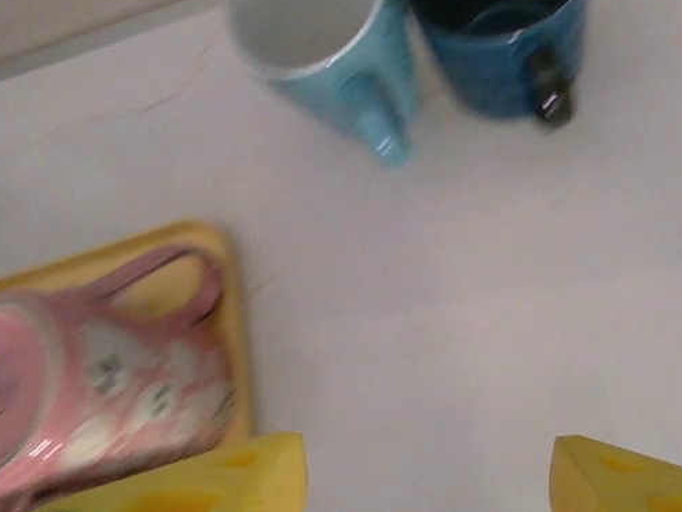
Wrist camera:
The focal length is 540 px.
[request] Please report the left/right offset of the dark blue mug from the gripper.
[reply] 0.040 metres to the right
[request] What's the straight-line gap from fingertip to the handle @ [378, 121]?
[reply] 0.186 metres
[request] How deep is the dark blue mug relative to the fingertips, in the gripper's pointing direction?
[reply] 0.269 metres
